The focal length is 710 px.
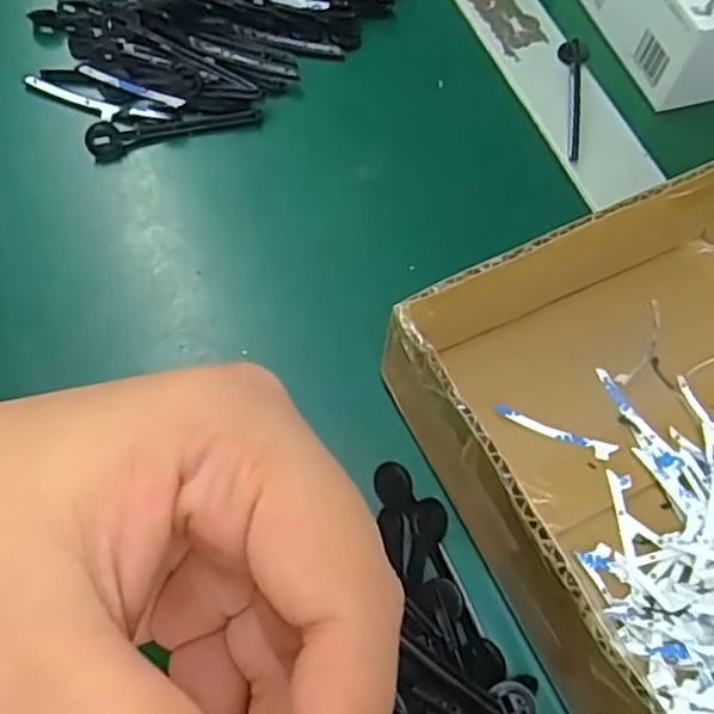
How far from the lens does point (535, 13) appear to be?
0.351 m

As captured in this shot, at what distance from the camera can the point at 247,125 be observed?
1.027ft

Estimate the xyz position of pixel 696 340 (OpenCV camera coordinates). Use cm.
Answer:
(12.8, -0.6, 26.8)

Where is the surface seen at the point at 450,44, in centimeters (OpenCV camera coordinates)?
(4.4, -14.8, 33.6)

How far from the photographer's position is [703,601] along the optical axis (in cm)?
22.6

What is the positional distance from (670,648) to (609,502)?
0.048 metres

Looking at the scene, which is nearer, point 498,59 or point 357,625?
point 357,625

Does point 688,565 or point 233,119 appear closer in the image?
point 688,565

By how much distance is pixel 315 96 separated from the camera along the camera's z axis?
322mm

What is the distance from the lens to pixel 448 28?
0.342 metres

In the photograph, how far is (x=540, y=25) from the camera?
348 mm

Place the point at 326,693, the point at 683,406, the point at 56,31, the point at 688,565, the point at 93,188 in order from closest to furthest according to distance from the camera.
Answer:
the point at 326,693 → the point at 688,565 → the point at 683,406 → the point at 93,188 → the point at 56,31

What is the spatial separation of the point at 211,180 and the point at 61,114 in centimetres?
7.5

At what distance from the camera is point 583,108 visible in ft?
1.076

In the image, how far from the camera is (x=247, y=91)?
314mm

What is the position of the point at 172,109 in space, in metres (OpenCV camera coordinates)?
(-0.081, -0.108, 0.310)

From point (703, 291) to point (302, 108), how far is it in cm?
18.7

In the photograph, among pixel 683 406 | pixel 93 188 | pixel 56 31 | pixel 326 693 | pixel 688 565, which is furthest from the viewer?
pixel 56 31

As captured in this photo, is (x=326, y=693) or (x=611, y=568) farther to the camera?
(x=611, y=568)

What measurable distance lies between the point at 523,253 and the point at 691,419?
9.0 cm

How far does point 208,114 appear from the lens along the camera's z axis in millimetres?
311

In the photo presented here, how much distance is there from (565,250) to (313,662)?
0.172m

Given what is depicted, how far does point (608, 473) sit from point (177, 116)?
229 millimetres
